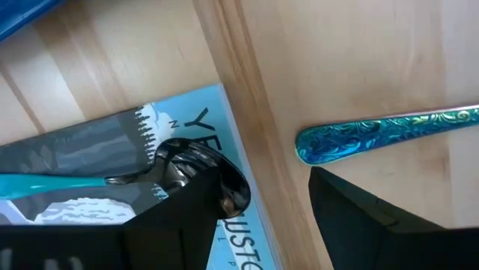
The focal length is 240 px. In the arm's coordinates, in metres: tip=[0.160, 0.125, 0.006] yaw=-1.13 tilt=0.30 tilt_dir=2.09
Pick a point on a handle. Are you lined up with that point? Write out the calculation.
Handle: pixel (328, 142)
Where the gripper would land: (271, 164)
Error right in the picture ≈ 0.025 m
Error up in the picture ≈ 0.016 m
Picture right, in the arm's axes = (cos(yaw), sin(yaw)) = (cos(-1.13), sin(-1.13)) = (0.427, -0.904)
Picture up, in the arm's axes = (-sin(yaw), cos(yaw)) = (0.904, 0.427)
Move = error right × picture right + error up × picture up = 0.025 × (0.427, -0.904) + 0.016 × (0.904, 0.427) = (0.025, -0.016) m
Goal = tip + move = (0.160, 0.125) + (0.025, -0.016) = (0.185, 0.109) m
Length of the move = √(0.025² + (-0.016)²) = 0.030 m
Lined up (within 0.02 m)? 0.030 ≥ 0.02, so no
